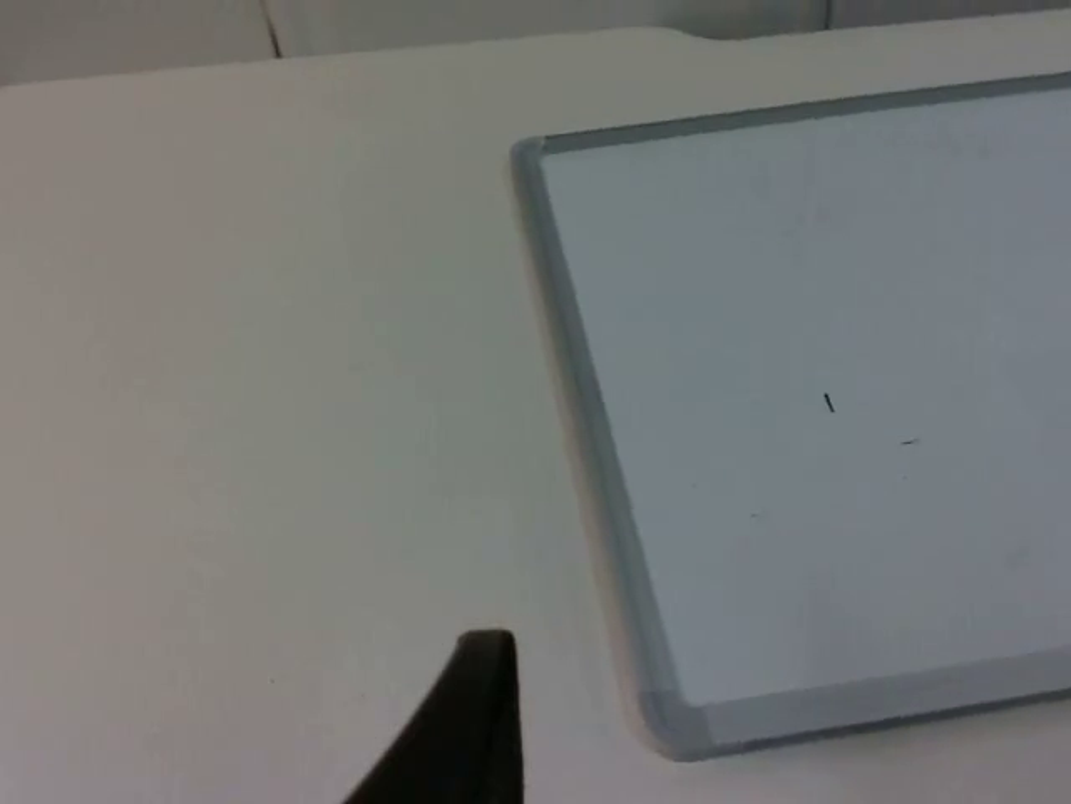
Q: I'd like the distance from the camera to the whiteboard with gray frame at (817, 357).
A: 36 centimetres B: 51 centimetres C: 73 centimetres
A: B
